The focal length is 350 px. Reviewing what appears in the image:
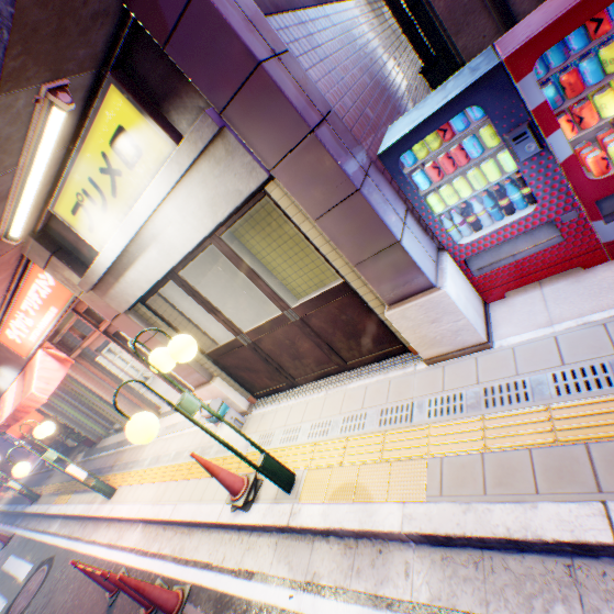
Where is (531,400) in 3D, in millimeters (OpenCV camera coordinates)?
(1803, 748, 2909)

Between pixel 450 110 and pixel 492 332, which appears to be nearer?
pixel 450 110

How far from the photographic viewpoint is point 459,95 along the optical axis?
2.74m

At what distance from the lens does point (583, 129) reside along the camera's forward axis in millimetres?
2775

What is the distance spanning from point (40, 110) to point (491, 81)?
3.46 m

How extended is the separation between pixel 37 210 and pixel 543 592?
592 centimetres

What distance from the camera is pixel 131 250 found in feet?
13.7

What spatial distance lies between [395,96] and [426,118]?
314 centimetres

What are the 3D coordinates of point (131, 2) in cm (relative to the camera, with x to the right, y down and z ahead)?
(-127, -220, 244)

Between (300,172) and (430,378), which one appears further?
(430,378)

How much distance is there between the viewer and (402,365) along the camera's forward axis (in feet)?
13.8

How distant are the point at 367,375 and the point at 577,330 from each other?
2.22 meters

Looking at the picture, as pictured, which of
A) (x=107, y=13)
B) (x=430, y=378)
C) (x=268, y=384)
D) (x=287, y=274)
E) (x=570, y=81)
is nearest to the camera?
(x=107, y=13)

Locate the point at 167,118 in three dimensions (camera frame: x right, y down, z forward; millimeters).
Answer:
(-1274, -1726, 3121)

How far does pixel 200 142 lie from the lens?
9.48 ft

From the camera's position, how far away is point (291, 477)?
13.5 ft

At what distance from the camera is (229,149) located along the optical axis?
9.65ft

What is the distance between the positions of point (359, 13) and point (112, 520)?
10730 mm

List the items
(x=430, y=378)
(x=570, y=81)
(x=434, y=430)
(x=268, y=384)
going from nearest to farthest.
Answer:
(x=570, y=81) < (x=434, y=430) < (x=430, y=378) < (x=268, y=384)

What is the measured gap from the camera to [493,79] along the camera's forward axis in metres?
2.62

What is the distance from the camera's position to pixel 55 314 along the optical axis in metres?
6.05

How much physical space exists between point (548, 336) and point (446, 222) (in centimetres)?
141

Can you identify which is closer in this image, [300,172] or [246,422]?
[300,172]
